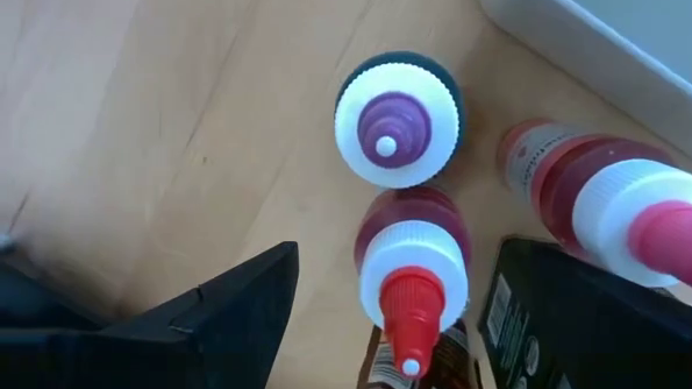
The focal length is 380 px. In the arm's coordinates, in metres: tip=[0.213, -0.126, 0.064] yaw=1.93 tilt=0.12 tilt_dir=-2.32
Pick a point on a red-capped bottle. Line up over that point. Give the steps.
Red-capped bottle: pixel (409, 276)
Going straight down, the gripper lands at: (410, 259)
Gap right in the picture ≈ -0.001 m
Gap up in the picture ≈ 0.005 m (as if seen from straight overhead; perspective puts the point's pixel below the landing spot)
Picture right, in the arm's axes = (cos(yaw), sin(yaw)) = (cos(1.93), sin(1.93)) = (-0.352, 0.936)
Picture up, in the arm's axes = (-sin(yaw), cos(yaw)) = (-0.936, -0.352)
Move = gap right × picture right + gap up × picture up = -0.001 × (-0.352, 0.936) + 0.005 × (-0.936, -0.352) = (-0.004, -0.003) m
Goal = tip + move = (0.213, -0.126) + (-0.004, -0.003) = (0.209, -0.129) m
Length of the move = √((-0.004)² + (-0.003)²) = 0.005 m
Lined up to begin with (within 0.02 m)? 0.005 < 0.02, so yes
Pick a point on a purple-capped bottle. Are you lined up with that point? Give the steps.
Purple-capped bottle: pixel (396, 122)
Going straight down, the gripper lands at: (410, 259)
Gap right in the picture ≈ -0.005 m
Gap up in the picture ≈ 0.040 m
Picture right, in the arm's axes = (cos(yaw), sin(yaw)) = (cos(1.93), sin(1.93)) = (-0.352, 0.936)
Picture up, in the arm's axes = (-sin(yaw), cos(yaw)) = (-0.936, -0.352)
Move = gap right × picture right + gap up × picture up = -0.005 × (-0.352, 0.936) + 0.040 × (-0.936, -0.352) = (-0.036, -0.019) m
Goal = tip + move = (0.213, -0.126) + (-0.036, -0.019) = (0.177, -0.145) m
Length of the move = √((-0.036)² + (-0.019)²) = 0.041 m
Lined up (within 0.02 m)? 0.041 ≥ 0.02, so no
